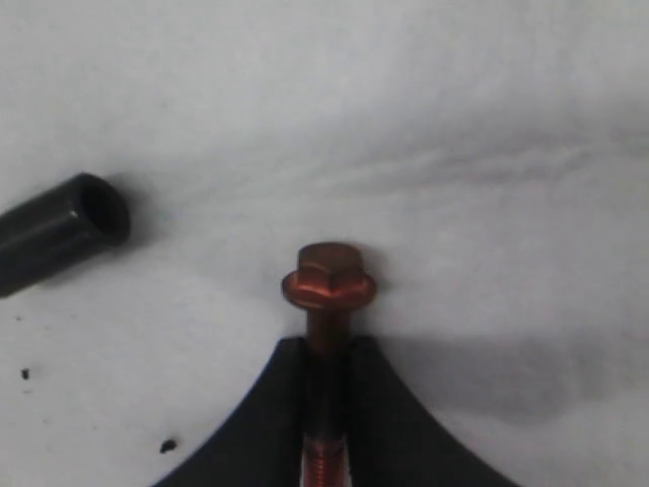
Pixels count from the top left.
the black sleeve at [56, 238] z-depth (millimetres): 100
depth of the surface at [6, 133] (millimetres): 113
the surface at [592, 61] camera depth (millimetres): 98
